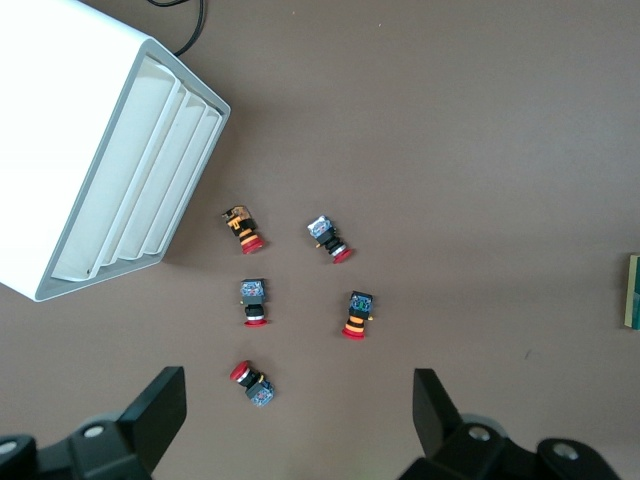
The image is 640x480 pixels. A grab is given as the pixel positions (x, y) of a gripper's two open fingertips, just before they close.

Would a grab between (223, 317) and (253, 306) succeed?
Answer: No

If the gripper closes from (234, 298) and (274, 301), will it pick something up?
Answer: Yes

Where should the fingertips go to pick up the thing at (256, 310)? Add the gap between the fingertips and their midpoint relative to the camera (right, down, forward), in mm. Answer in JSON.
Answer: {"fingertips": [[240, 302], [270, 302]], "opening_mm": 51, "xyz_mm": [-114, 98, 655]}

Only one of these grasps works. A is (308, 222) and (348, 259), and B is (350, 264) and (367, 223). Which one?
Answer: A

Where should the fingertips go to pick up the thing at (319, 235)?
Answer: [[316, 248], [342, 230]]

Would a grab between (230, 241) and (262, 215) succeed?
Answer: Yes

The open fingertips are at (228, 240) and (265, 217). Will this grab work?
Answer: Yes

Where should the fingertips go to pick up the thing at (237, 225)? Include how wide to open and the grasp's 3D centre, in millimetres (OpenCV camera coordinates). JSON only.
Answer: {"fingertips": [[233, 236], [259, 219]], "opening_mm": 52, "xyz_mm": [-127, -27, 642]}

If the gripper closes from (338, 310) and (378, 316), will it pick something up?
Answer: Yes

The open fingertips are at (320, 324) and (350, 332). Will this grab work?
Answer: No

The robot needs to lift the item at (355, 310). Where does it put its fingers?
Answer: [[342, 309], [374, 317]]

